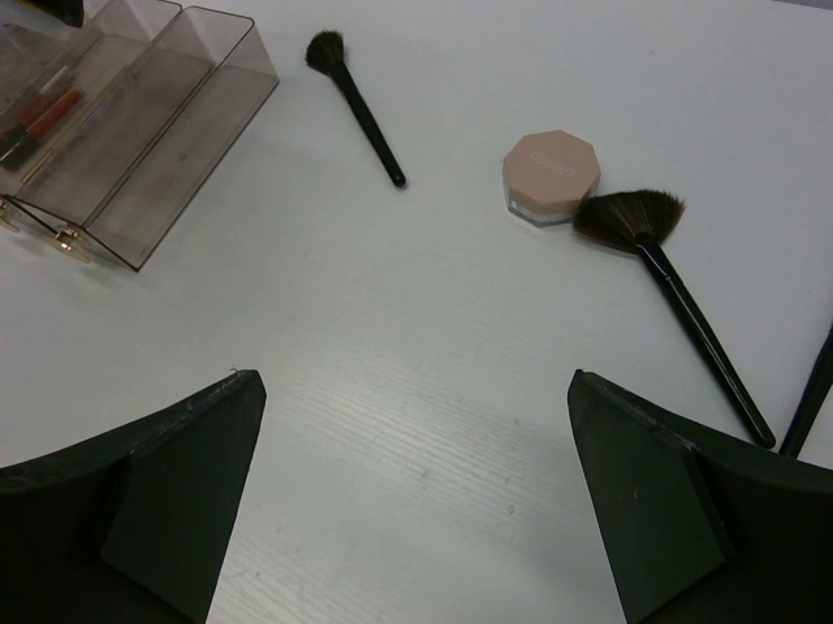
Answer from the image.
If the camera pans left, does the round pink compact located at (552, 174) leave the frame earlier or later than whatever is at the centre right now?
Earlier
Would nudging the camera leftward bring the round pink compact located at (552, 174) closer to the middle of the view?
No
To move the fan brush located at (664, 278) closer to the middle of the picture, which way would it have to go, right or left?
Left
